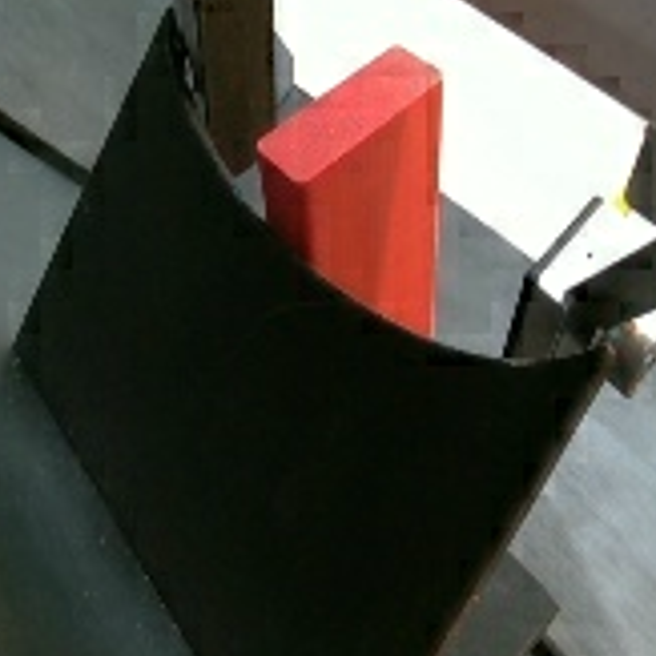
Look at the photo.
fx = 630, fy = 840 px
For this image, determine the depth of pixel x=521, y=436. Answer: 0.10 m.
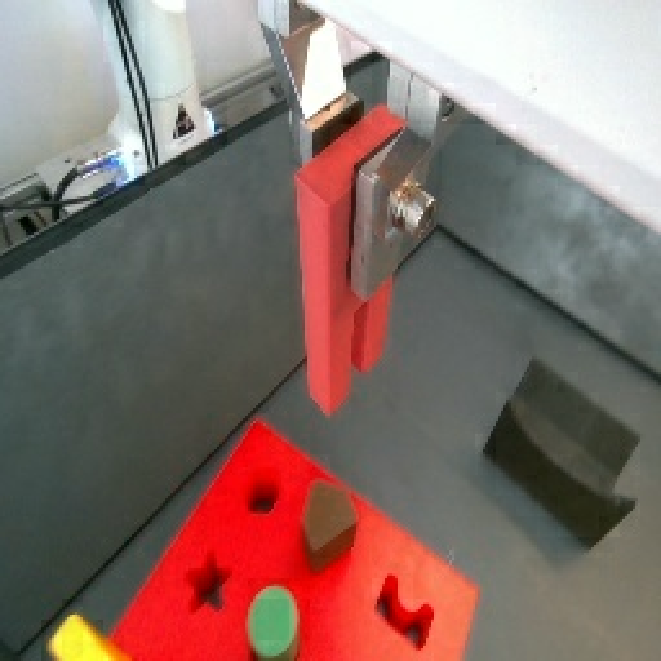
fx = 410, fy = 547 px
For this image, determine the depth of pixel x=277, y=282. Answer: 0.48 m.
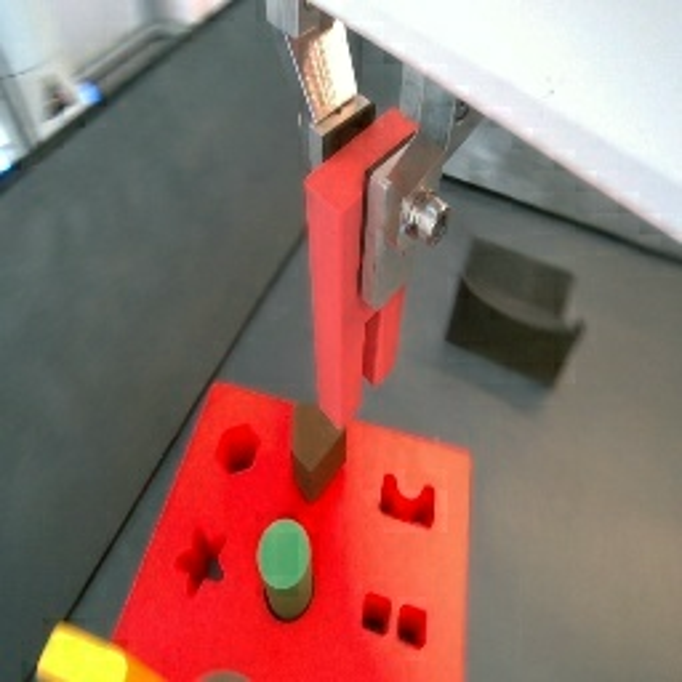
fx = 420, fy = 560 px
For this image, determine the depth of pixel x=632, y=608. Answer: 0.33 m.
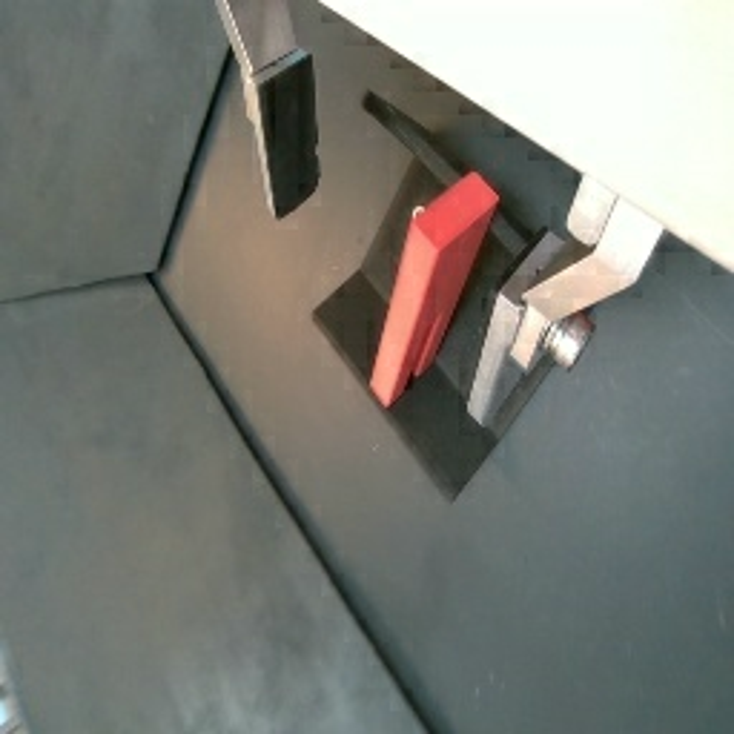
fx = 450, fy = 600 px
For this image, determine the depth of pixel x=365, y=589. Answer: 0.33 m.
